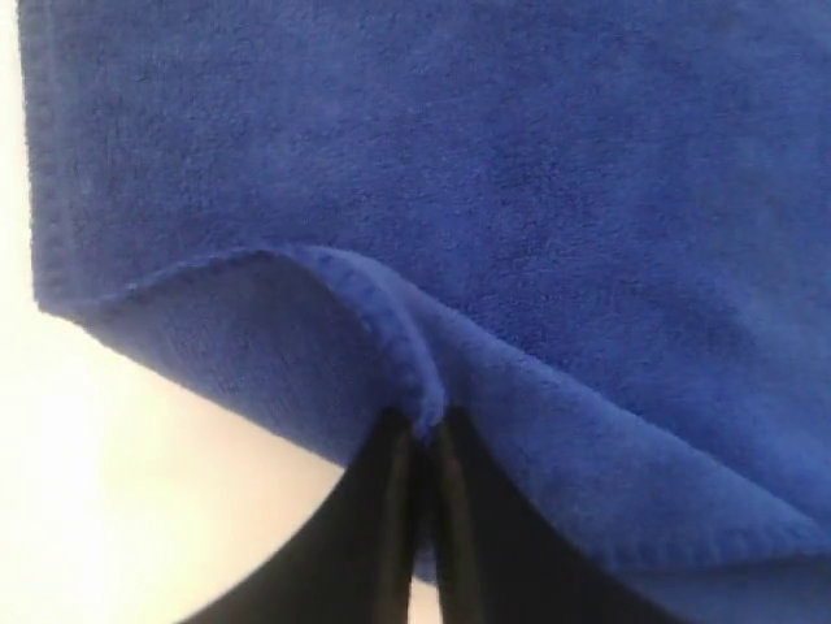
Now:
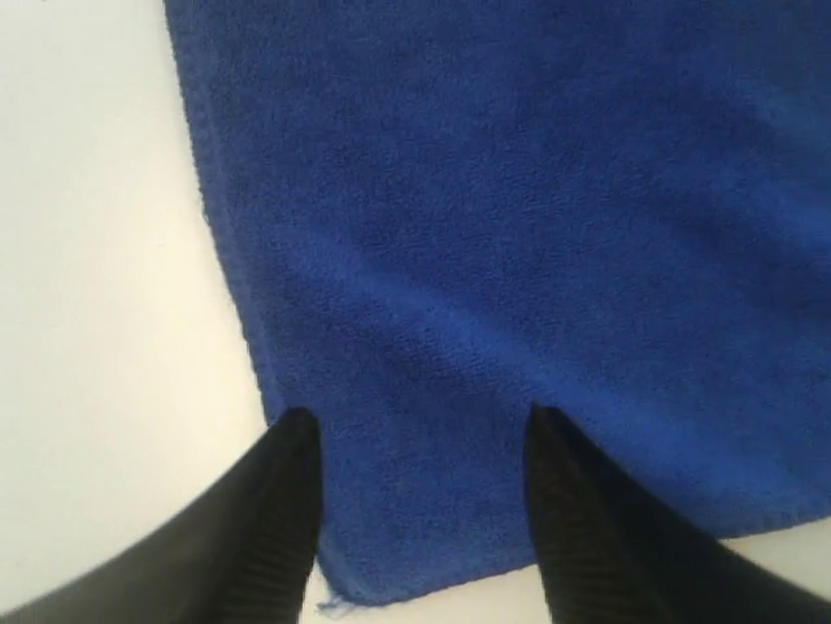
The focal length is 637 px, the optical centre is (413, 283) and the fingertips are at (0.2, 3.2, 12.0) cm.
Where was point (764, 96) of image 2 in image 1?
[743, 298]
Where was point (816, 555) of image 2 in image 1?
out of view
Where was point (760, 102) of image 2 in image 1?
[740, 304]
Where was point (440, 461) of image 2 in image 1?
out of view
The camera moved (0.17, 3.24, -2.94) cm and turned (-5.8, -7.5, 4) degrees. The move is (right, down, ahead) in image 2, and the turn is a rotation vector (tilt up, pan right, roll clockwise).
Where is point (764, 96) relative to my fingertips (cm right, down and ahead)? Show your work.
Same point in image 1: (743, 298)
Lens distortion: small
With the camera's turn undone = (743, 298) rotated by (5.8, 7.5, -4) degrees = (857, 204)
Disparity in y = 204 - 96 = 108 px
Pixels from centre = 204 - 283 = -79 px
Depth = (focal length · move down - pixels from centre · move ahead) / disparity = (637 · 3.24 - (-79) · (-2.94)) / 108 = (2063.88 - 232.26) / 108 = 1831.62 / 108 = 17.0 cm
Right of the camera = (x - centre x) · depth / focal length = (764 - 413) · 17.0 / 637 = 9.4 cm
Down from the camera = (y - centre y) · depth / focal length = (96 - 283) · 17.0 / 637 = -5.0 cm
From the fingertips = (right, down, depth) - fingertips = (9.4, -5.0, 17.0) - (0.2, 3.2, 12.0) = (9.2, -8.2, 5.0) cm
Between the fingers? no
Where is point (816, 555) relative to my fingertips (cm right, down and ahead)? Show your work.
Same point in image 1: out of view, so can't triangulate
Estimated depth ≈ 18.0 cm
Right of the camera = (x - centre x) · depth / focal length = (816 - 413) · 18.0 / 637 = 11.4 cm
Down from the camera = (y - centre y) · depth / focal length = (555 - 283) · 18.0 / 637 = 7.7 cm
From the fingertips = (right, down, depth) - fingertips = (11.4, 7.7, 18.0) - (0.2, 3.2, 12.0) = (11.2, 4.5, 6.0) cm
Between the fingers? no
